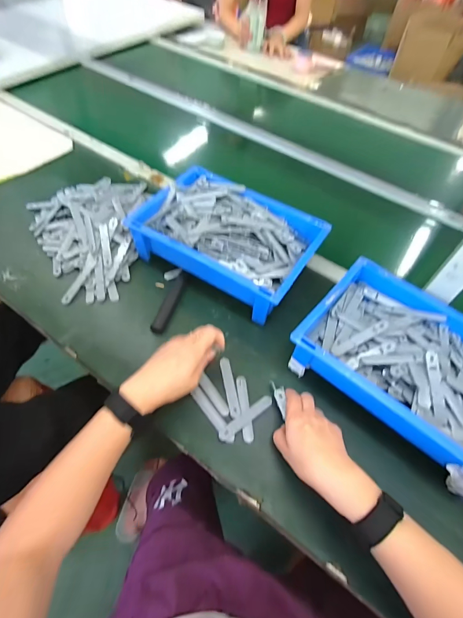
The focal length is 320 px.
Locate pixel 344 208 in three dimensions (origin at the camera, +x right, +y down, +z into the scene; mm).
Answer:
(628, -552, 1816)

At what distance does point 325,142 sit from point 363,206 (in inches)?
15.18

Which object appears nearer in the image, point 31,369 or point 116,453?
point 116,453

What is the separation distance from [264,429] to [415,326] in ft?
0.898

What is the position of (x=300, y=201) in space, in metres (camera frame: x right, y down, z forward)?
(0.425, -0.658, 2.010)

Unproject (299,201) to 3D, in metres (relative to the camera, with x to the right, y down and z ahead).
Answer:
(0.418, -0.659, 2.013)

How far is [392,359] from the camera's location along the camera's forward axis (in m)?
0.457

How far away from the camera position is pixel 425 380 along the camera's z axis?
44.3 cm

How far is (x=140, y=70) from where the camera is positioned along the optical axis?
158.7cm

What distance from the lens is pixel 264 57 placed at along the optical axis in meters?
1.319

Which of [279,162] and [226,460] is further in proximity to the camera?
[279,162]

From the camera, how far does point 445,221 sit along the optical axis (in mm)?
788

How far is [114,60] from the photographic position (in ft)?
4.916

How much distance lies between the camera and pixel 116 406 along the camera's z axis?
37.0 cm

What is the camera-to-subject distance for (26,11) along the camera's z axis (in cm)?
143.8

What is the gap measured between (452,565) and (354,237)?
68.43 inches

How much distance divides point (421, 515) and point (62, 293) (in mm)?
639

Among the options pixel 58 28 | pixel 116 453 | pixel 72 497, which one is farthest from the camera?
pixel 58 28

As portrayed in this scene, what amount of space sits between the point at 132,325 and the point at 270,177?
1.770 metres

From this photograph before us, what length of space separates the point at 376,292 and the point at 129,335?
41.1 centimetres

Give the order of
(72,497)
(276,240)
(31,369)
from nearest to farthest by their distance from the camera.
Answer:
(72,497) < (276,240) < (31,369)

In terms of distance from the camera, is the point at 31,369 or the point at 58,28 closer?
the point at 31,369

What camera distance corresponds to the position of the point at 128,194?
0.722 m
